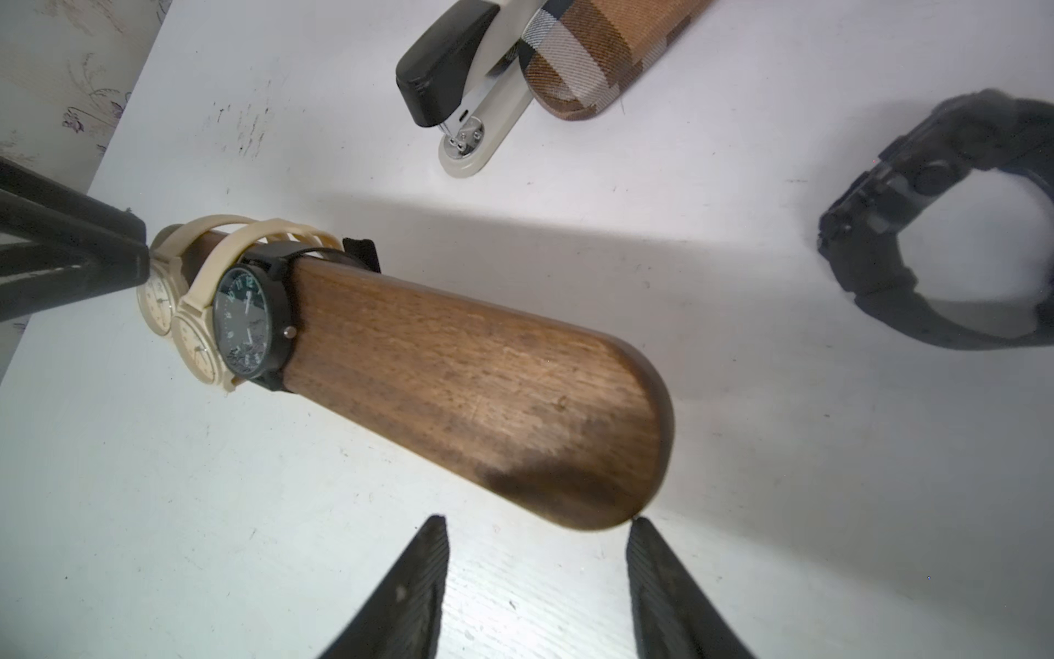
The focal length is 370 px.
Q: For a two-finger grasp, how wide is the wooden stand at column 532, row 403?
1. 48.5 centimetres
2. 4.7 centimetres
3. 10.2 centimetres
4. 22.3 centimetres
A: 2.
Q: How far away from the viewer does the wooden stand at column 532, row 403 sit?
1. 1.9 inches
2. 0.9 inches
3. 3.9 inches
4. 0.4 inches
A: 3.
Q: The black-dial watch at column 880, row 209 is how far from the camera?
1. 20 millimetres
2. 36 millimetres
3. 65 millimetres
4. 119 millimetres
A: 4.
